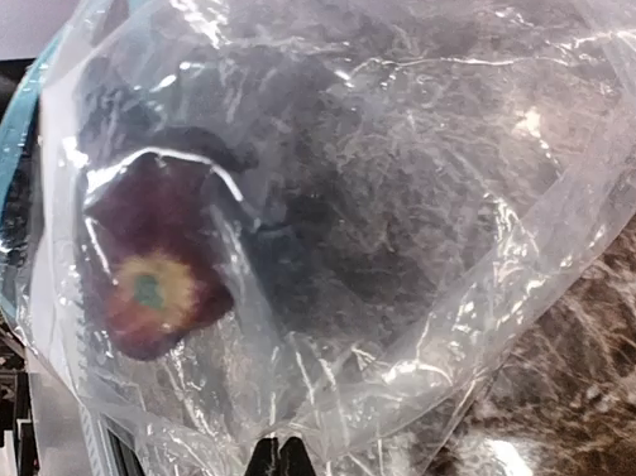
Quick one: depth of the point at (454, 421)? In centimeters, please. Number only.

9

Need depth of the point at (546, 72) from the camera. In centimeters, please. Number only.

9

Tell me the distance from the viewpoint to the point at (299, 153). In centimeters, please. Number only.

14

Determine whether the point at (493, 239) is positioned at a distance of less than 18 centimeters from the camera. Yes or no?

Yes.

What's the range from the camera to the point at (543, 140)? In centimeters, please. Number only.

9

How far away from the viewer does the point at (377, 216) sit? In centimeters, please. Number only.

12

